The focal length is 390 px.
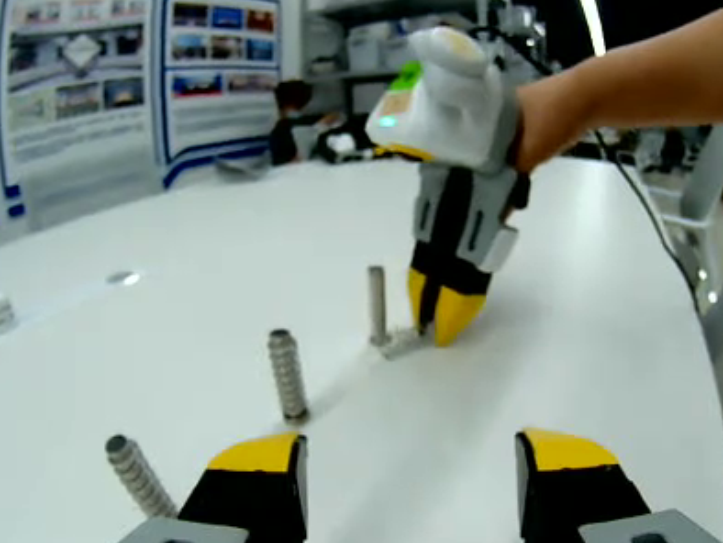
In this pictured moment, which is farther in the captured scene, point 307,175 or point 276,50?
point 276,50

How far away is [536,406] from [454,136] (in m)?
0.161

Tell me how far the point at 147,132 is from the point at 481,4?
2041 mm

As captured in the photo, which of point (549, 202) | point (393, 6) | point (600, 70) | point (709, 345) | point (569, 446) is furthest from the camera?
point (393, 6)

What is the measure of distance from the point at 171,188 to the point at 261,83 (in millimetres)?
961

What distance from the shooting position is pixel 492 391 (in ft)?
0.724

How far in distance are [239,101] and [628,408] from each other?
263.3 cm

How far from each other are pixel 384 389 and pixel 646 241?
459 millimetres

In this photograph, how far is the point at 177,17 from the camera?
1747mm

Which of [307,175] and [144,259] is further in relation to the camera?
[307,175]

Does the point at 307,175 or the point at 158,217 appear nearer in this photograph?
the point at 158,217

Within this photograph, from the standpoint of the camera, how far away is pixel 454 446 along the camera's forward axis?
184 millimetres

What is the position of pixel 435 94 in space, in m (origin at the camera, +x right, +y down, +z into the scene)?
(0.036, -0.089, 0.179)

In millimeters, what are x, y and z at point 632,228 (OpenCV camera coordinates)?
(426, -65, 507)

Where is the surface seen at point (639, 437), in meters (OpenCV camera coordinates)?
(0.149, 0.095, 0.160)

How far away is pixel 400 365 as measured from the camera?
0.836ft

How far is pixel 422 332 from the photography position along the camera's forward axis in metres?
0.285

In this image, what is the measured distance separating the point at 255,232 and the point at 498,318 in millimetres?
392

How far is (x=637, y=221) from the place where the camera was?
54.3cm

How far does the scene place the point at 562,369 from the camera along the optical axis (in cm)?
23.0

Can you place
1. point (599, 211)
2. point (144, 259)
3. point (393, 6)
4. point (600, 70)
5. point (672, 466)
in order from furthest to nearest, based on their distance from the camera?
point (393, 6)
point (599, 211)
point (144, 259)
point (600, 70)
point (672, 466)

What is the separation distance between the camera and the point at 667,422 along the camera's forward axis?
0.535 ft

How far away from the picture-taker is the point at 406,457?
180 millimetres
